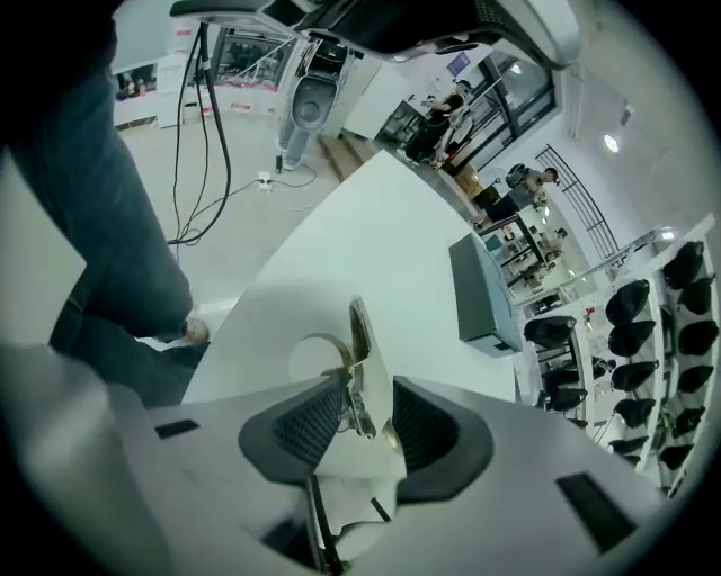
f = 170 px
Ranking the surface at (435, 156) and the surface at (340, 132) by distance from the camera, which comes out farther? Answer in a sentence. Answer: Between the surface at (340, 132) and the surface at (435, 156), the one that lies farther from the camera is the surface at (435, 156).
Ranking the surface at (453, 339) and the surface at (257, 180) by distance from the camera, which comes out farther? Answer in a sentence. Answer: Between the surface at (257, 180) and the surface at (453, 339), the one that lies farther from the camera is the surface at (257, 180).
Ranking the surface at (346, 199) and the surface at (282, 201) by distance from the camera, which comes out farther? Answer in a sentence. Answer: Between the surface at (282, 201) and the surface at (346, 199), the one that lies farther from the camera is the surface at (282, 201).
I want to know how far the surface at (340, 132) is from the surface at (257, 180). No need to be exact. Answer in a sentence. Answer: The distance separating the surface at (340, 132) and the surface at (257, 180) is roughly 64 inches.
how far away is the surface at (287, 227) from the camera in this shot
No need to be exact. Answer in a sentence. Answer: Seen from the camera, the surface at (287, 227) lies at a depth of 44 inches.
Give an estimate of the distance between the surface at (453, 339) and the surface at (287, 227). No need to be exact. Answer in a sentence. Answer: The estimated distance from the surface at (287, 227) to the surface at (453, 339) is 48 inches.
